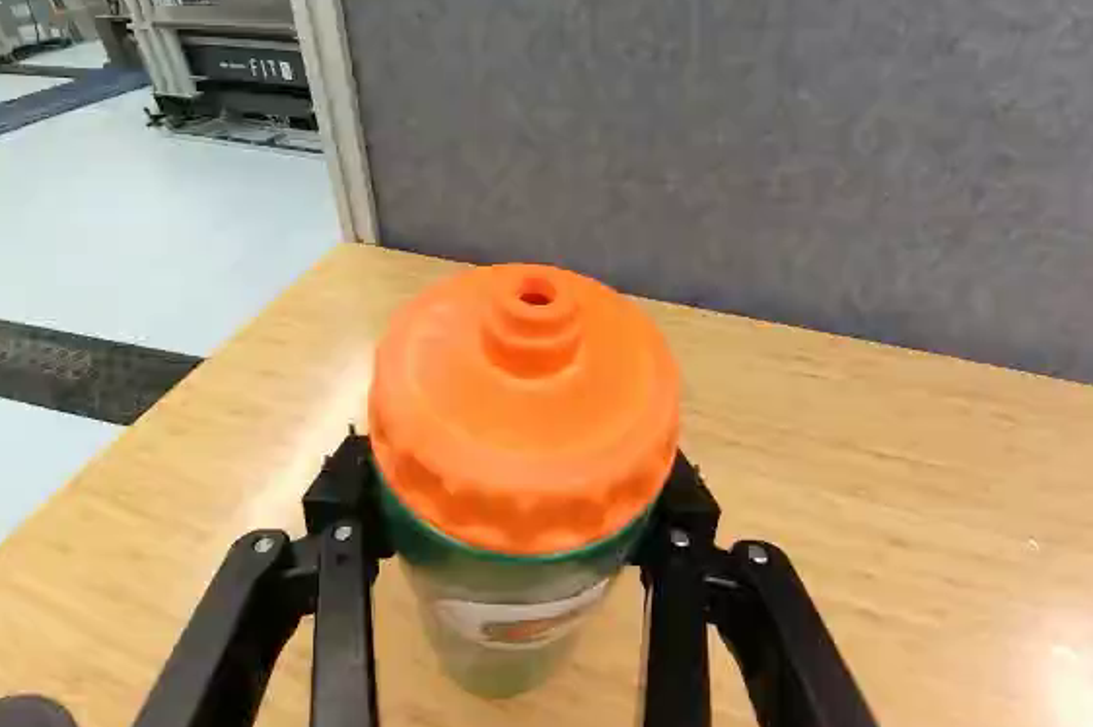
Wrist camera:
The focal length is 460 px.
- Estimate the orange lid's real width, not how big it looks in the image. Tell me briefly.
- About 64 millimetres across.
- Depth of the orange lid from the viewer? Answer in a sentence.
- The orange lid sits about 89 millimetres away.
